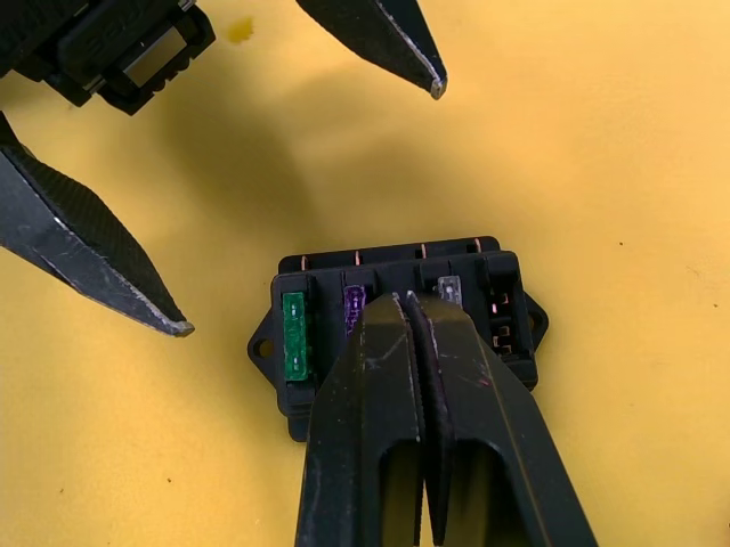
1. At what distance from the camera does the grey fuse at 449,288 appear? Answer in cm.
It's about 11.6 cm away.
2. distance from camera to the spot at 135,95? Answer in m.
It's about 0.119 m away.
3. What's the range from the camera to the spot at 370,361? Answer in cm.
Roughly 6.8 cm.
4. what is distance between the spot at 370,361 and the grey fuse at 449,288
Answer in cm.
Roughly 5.3 cm.
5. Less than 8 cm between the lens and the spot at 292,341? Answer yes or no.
no
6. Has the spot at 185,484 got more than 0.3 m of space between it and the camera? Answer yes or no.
no
